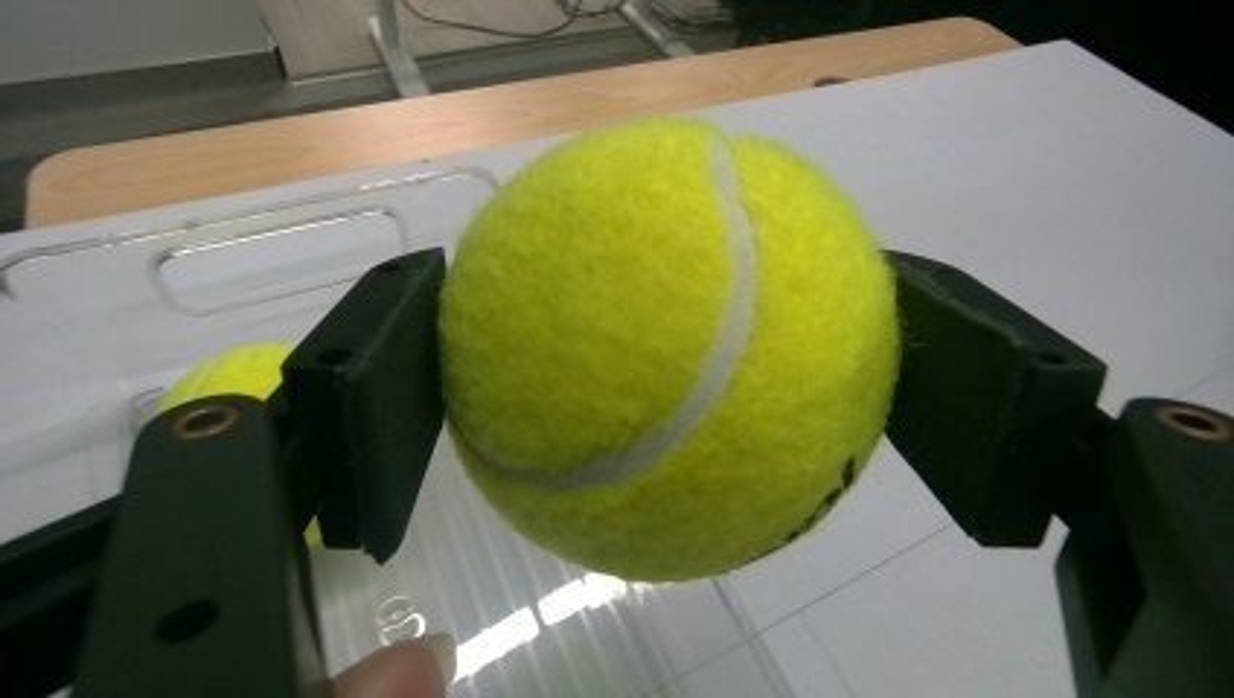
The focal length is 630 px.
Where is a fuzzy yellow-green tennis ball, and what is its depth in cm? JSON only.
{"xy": [670, 327], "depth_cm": 7.7}
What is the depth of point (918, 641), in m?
0.225
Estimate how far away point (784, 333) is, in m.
0.078
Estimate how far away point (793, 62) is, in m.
0.542
